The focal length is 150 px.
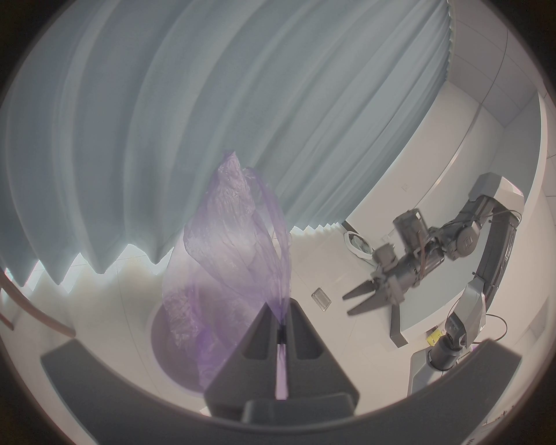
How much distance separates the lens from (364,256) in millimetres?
1470

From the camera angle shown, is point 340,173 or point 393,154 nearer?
point 340,173

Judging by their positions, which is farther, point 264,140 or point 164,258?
point 164,258

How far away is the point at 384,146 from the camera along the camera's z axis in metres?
0.92

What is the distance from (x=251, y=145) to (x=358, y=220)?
1.87m

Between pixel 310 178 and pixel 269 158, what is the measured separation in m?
0.26

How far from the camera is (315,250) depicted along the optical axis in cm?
113.0

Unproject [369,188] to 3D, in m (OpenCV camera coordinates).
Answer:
(1.082, -0.413, 1.595)

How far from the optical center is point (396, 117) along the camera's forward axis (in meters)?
0.72

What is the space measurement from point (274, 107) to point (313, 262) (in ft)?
2.99

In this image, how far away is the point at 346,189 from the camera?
3.524 ft

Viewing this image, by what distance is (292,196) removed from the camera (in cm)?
74.1

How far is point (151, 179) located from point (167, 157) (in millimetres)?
73

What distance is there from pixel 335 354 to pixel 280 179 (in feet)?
2.69

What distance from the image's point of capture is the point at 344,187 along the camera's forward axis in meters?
1.05

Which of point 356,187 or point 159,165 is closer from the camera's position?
point 159,165

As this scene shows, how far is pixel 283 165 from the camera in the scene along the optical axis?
1.776 feet

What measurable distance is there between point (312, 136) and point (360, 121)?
0.34m

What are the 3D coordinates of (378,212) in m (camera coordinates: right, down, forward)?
(1.295, -0.136, 1.705)

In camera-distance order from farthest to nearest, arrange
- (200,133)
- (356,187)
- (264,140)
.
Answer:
(356,187) > (264,140) > (200,133)

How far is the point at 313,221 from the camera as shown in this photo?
120.4 centimetres

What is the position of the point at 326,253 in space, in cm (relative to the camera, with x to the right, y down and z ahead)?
(39.8, 25.3, 118.4)

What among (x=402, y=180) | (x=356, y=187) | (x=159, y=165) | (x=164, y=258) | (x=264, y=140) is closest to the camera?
(x=159, y=165)
